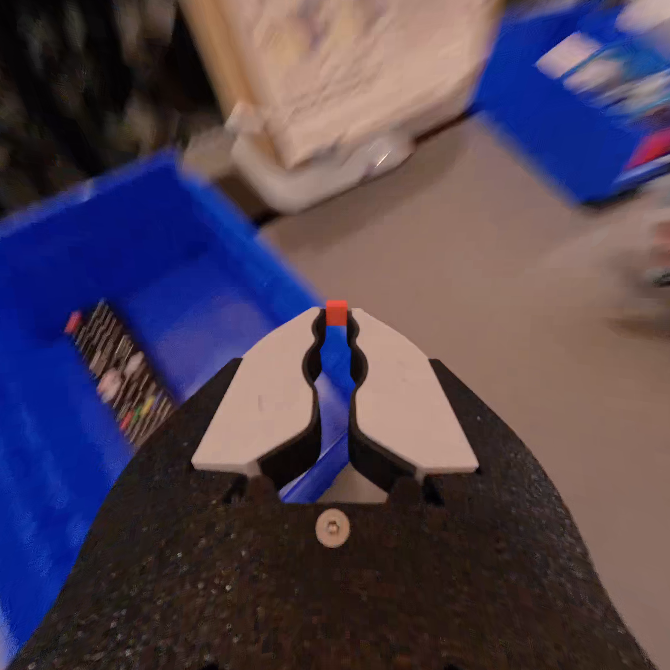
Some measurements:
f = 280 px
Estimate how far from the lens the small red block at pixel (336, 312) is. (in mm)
129

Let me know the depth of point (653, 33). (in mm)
622

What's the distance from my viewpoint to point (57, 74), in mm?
1213

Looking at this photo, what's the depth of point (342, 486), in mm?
242

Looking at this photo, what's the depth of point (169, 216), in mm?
274

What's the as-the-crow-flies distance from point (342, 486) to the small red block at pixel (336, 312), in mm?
181

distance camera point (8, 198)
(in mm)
1246

